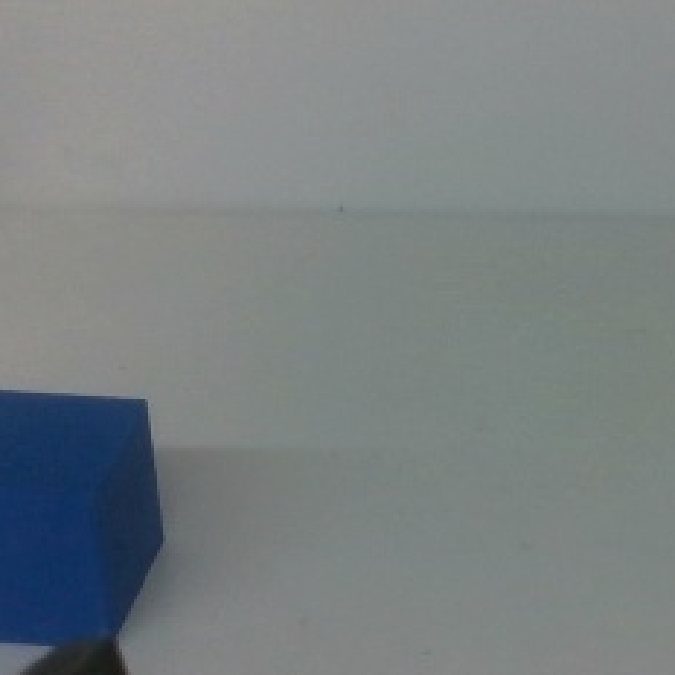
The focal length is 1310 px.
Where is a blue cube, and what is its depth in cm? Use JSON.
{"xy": [30, 513], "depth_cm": 34.3}
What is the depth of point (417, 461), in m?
0.450
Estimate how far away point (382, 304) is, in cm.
55.6
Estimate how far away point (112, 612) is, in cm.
36.3
